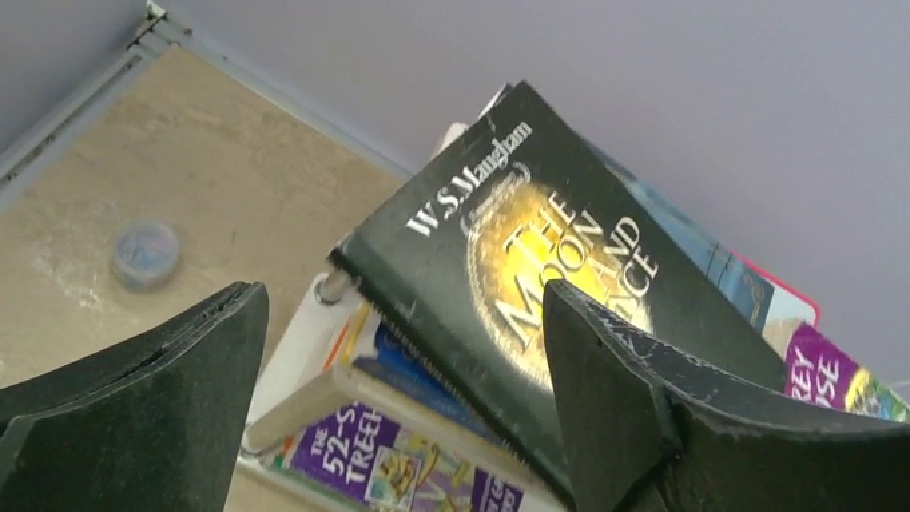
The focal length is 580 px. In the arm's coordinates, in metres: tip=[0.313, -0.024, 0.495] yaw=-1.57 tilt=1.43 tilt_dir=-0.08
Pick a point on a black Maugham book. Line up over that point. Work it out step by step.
Black Maugham book: at (513, 217)
Spot straight below the gripper: (169, 490)
Error right in the picture ≈ 0.081 m
Error up in the picture ≈ 0.077 m
Picture right, in the arm's axes = (cos(yaw), sin(yaw)) = (cos(-1.57), sin(-1.57)) = (0.001, -1.000)
Picture up, in the arm's axes = (-sin(yaw), cos(yaw)) = (1.000, 0.001)
Move = error right · picture right + error up · picture up = 0.081 · (0.001, -1.000) + 0.077 · (1.000, 0.001) = (0.077, -0.081) m
New position = tip + move = (0.313, -0.024) + (0.077, -0.081) = (0.390, -0.105) m
Distance to move = √(0.077² + (-0.081)²) = 0.112 m
Already lined up (within 0.02 m)? 0.112 ≥ 0.02, so no
